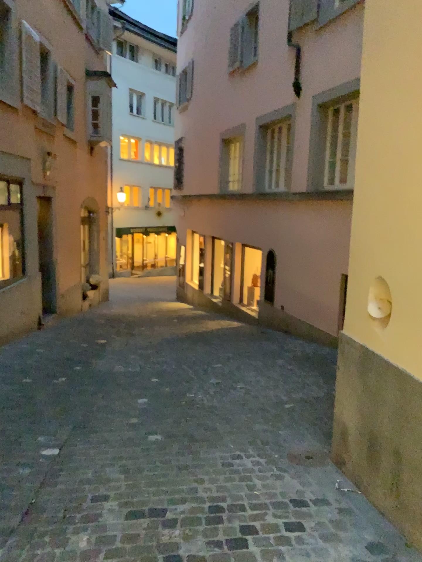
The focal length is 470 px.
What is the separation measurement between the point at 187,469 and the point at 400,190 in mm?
2079

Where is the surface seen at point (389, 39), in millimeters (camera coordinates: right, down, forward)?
(912, -1202, 2393)

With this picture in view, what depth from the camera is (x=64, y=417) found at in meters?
3.95

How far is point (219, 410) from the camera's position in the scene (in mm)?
4090

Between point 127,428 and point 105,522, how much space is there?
1.31 m

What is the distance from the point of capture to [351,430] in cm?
282

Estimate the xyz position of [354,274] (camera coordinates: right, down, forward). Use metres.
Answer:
(0.87, 0.00, 2.85)

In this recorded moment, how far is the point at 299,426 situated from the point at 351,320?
1.24m

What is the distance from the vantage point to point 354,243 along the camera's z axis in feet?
9.18

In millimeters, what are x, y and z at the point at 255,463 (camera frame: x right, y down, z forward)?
(292, 1227, 3053)

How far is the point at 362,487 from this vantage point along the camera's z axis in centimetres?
267

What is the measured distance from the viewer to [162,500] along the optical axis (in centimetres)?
261

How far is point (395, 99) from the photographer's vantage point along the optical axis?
92.8 inches

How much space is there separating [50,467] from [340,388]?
1924 millimetres

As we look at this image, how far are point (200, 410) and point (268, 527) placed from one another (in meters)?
1.80

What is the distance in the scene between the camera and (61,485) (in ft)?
9.18

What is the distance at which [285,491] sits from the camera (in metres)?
2.69
